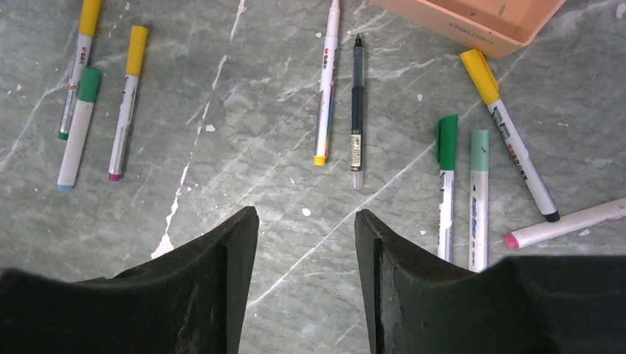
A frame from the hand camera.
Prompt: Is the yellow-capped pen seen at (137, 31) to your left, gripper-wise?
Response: yes

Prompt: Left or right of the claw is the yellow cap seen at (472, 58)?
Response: right

